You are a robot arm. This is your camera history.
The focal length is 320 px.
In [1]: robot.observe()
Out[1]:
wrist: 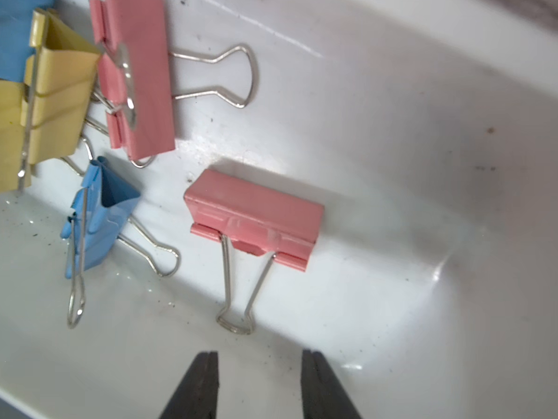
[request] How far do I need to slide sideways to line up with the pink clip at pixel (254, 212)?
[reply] left: 0.004 m
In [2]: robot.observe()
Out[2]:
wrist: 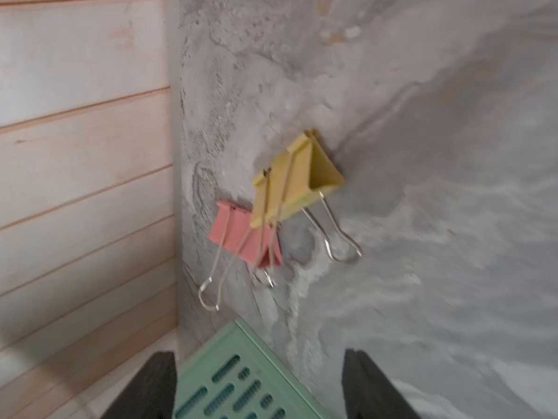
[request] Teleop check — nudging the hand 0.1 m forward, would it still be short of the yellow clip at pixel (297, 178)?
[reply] nope
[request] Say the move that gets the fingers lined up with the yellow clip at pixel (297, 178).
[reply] right: 0.014 m / up: 0.032 m
